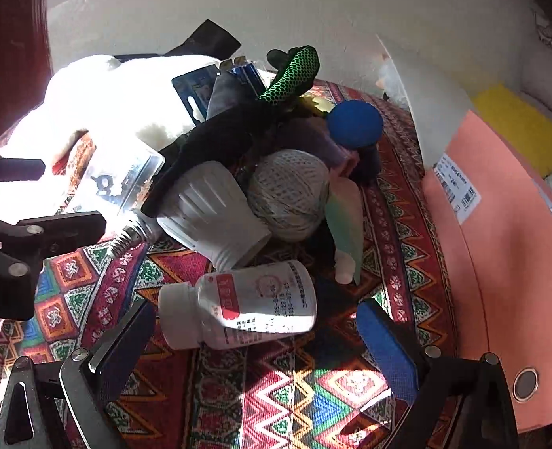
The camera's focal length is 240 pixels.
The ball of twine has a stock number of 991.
(1) Distance from camera: which is greater, the blue ball at [356, 121] or the white pill bottle at [249, 308]?
Solution: The blue ball.
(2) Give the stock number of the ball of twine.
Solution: The ball of twine's stock number is 991.
(3) Guess how far the surface at [215, 432] is from the lens.
Solution: About 3.8 in.
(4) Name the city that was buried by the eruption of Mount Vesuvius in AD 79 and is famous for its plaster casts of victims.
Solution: Pompeii
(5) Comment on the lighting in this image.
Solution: Strong, uneven sunlight with dark shadows
(6) the depth at the twine ball at [289, 197]?
Solution: About 6.1 in.
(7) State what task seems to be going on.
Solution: A gripper appears to be reaching to pick up a white bottle from a pile of objects.
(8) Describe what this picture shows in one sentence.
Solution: Black gripper fingers reach over a patterned cloth holding a white bottle, a ball of twine, a light bulb and other clutter, with a salmon-pink box on the right.
